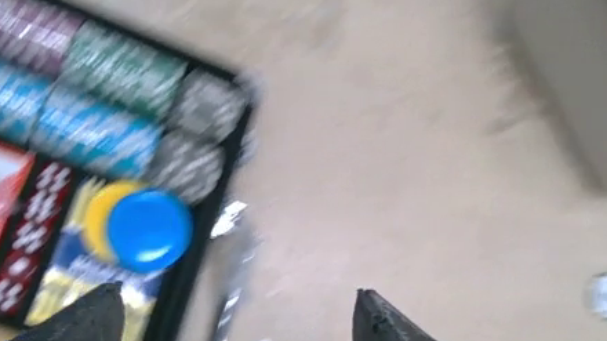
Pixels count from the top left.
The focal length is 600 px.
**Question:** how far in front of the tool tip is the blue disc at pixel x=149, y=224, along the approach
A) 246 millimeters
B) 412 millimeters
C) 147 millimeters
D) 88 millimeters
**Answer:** C) 147 millimeters

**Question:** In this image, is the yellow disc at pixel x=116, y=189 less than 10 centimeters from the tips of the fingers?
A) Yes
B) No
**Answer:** B) No

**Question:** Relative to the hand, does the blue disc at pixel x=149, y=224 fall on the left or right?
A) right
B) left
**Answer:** B) left

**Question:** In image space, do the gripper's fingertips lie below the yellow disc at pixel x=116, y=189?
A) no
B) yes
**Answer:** B) yes

